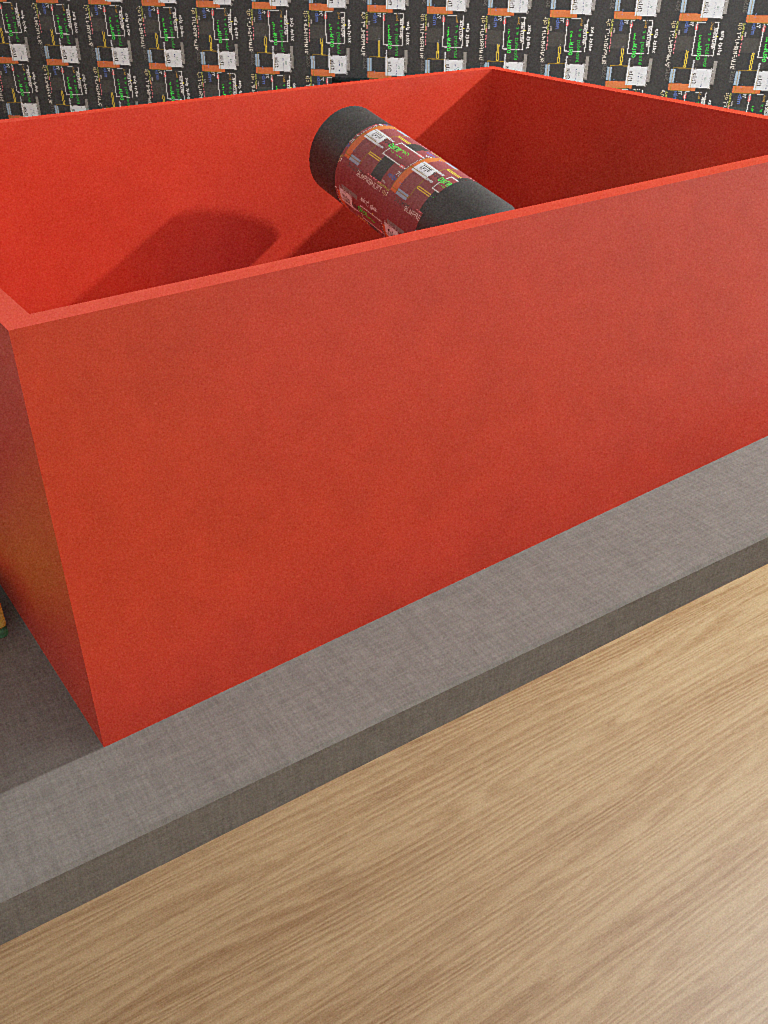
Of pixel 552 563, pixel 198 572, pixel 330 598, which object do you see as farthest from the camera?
pixel 552 563

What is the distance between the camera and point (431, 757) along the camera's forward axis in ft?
4.949

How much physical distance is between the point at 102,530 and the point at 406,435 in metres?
0.167

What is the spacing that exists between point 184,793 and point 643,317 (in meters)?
0.381

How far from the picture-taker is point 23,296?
724 millimetres

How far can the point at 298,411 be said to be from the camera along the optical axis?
17.28 inches

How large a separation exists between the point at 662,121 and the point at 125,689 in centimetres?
62.4

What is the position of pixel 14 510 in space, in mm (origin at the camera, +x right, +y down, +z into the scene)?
(-179, -1, 449)

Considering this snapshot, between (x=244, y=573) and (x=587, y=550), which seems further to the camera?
(x=587, y=550)

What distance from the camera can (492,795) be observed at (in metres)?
1.445

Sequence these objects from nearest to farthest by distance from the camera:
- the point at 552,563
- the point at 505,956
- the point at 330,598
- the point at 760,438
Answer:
1. the point at 330,598
2. the point at 552,563
3. the point at 760,438
4. the point at 505,956

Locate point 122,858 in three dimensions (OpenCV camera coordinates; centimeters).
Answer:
(-11.9, 15.7, 42.0)

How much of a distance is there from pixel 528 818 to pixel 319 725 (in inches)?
40.65

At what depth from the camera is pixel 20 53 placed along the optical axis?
141.42 inches

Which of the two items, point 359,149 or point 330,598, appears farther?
point 359,149

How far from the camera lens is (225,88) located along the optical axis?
11.487ft

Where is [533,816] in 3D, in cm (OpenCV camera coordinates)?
(22.8, 46.5, 141.2)

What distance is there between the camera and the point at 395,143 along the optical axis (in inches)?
28.98

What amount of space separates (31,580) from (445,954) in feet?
3.175

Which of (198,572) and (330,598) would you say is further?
(330,598)

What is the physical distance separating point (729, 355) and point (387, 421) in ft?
0.989

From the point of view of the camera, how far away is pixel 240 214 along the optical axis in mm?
804

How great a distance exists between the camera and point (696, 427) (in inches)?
26.18
